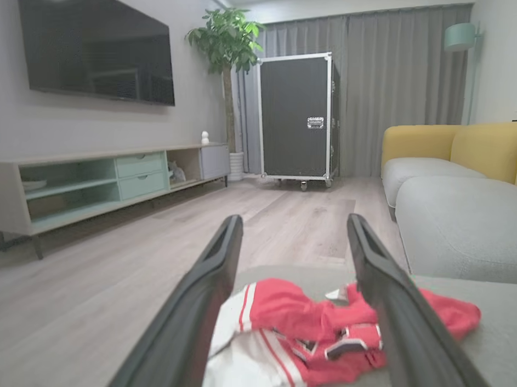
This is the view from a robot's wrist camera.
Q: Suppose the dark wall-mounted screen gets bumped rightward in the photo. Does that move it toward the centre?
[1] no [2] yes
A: 2
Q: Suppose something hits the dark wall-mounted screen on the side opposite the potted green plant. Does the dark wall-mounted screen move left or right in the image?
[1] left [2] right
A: 2
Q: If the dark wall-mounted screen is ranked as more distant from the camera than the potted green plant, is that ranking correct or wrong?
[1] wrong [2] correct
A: 1
